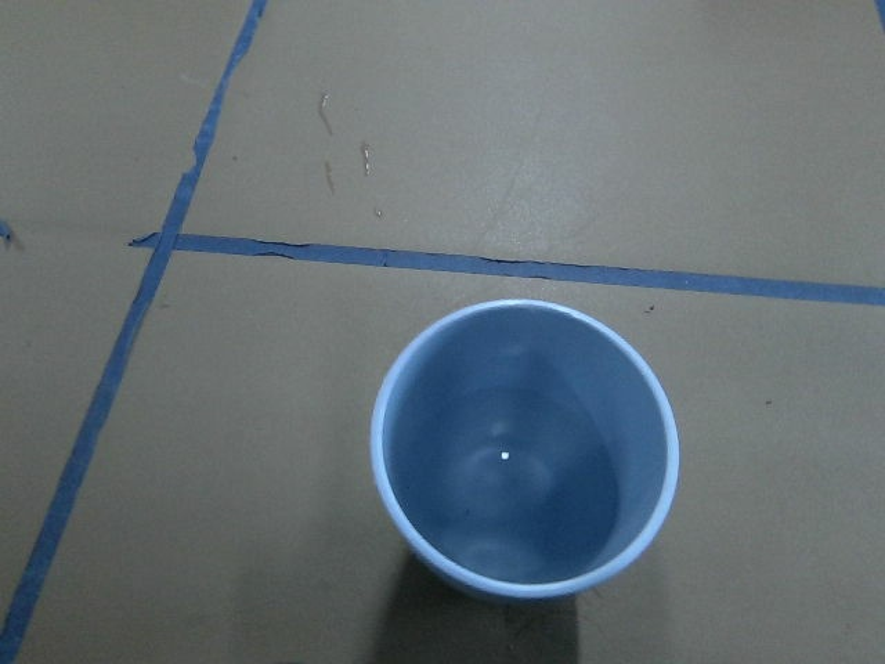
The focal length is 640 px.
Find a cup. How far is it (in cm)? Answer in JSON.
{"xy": [526, 450], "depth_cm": 25.0}
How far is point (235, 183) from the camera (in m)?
0.343
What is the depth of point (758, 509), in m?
0.258
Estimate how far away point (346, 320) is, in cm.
30.1
